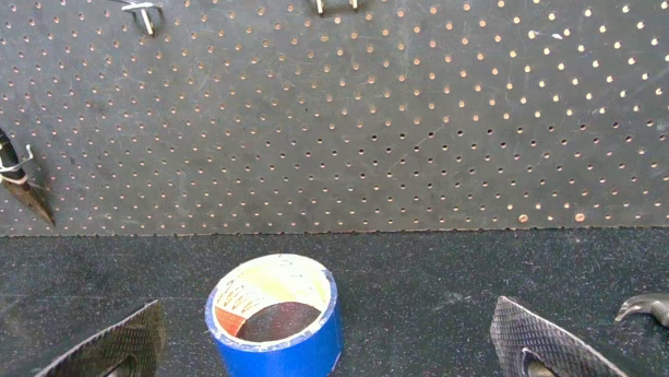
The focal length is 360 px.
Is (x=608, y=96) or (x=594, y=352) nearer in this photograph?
(x=594, y=352)

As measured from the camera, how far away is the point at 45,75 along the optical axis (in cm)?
34.6

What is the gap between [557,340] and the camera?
75 mm

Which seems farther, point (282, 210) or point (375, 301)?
point (282, 210)

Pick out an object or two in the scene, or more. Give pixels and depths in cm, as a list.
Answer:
- blue tape roll (273,316): 29.1 cm

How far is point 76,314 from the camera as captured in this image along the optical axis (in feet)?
1.035

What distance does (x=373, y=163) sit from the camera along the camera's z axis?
13.50 inches

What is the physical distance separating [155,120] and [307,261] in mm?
216

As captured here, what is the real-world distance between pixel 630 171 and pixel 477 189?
0.127m

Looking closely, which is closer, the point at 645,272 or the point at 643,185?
the point at 645,272

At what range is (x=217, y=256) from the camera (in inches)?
14.54

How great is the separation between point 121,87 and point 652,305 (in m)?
0.469

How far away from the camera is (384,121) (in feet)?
1.064

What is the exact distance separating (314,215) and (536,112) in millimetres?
225

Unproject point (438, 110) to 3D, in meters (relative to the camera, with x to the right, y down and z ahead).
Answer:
(0.090, -0.067, 0.314)

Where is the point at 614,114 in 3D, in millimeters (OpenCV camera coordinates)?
(231, -61, 297)

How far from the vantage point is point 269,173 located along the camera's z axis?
1.186 ft

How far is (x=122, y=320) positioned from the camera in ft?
0.262
